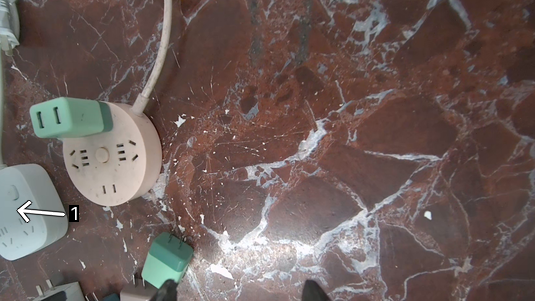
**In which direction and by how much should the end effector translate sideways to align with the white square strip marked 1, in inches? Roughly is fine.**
10 inches to the left

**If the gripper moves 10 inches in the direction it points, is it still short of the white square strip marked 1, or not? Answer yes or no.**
no

